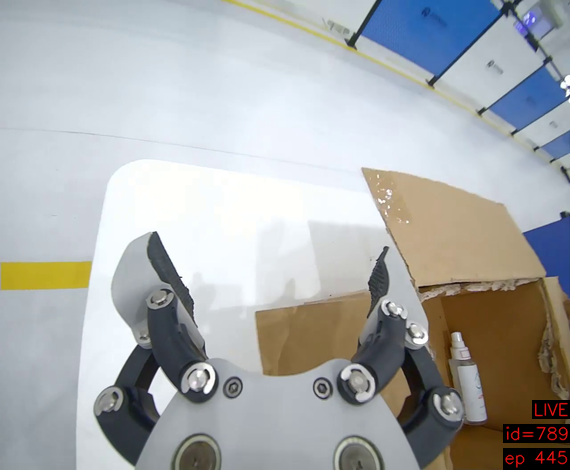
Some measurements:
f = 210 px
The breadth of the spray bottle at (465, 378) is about 4.0 centimetres.
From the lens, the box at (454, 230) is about 19.9 centimetres away.
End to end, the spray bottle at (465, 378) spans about 14.3 centimetres.
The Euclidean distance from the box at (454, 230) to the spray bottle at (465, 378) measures 28.9 centimetres.
